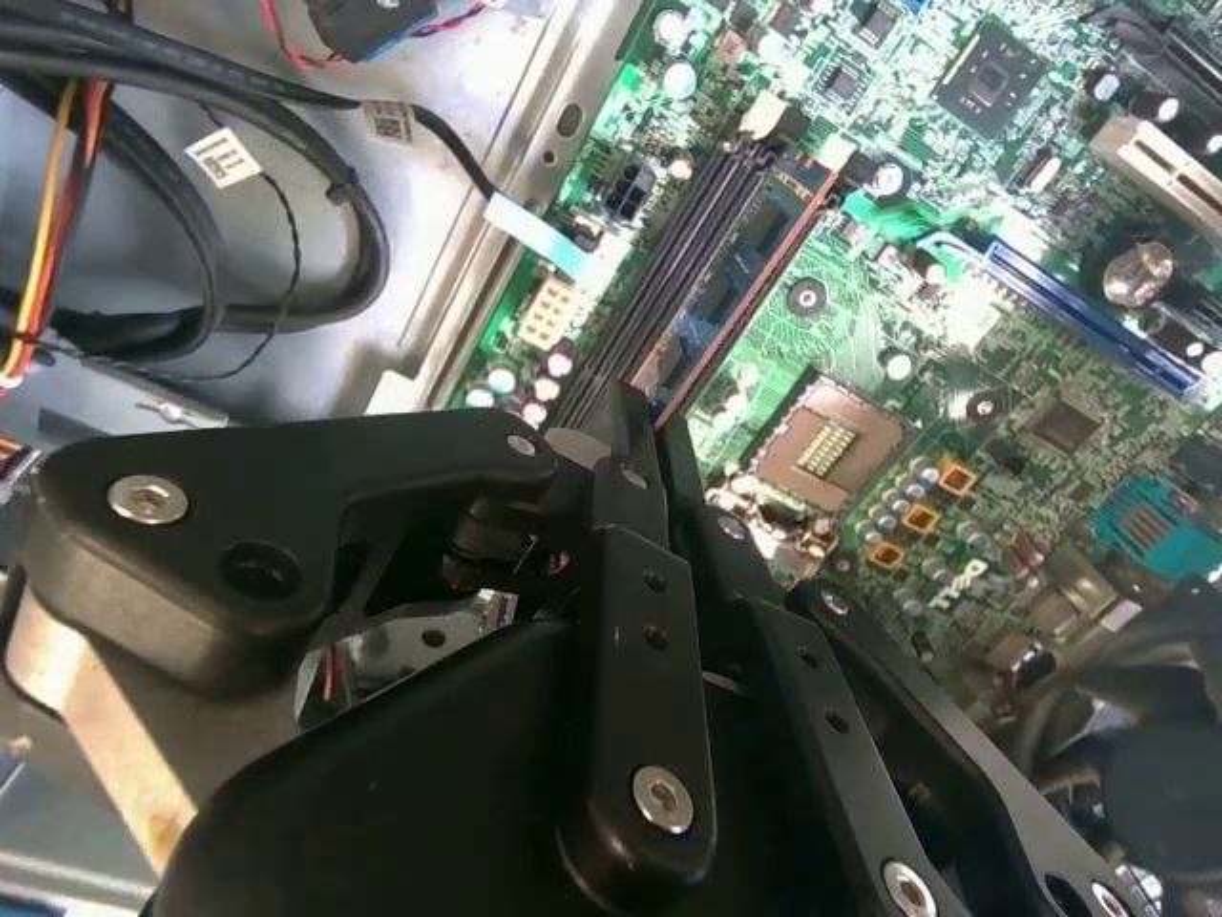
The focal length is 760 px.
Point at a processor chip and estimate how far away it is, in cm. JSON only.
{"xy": [833, 438], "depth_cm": 25.2}
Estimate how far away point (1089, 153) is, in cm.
21.0
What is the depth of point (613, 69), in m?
0.203
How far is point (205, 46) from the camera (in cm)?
19.6
